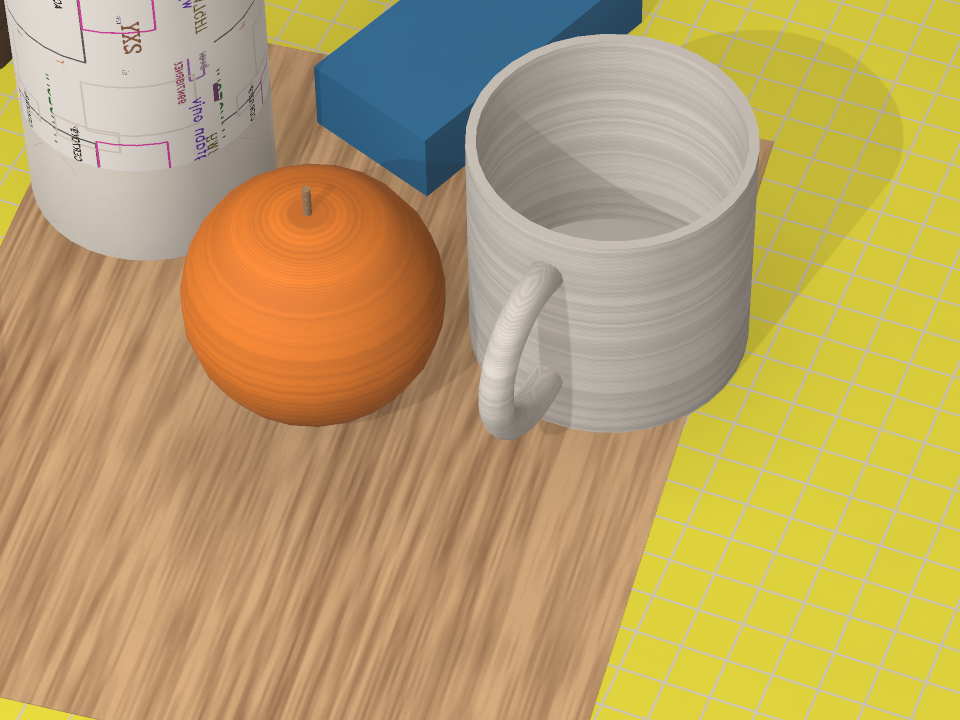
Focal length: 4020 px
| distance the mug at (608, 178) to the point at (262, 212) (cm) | 12.3 |
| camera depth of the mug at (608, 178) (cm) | 120.7 |
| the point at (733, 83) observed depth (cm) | 115.1 |
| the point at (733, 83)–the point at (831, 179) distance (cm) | 9.6 |
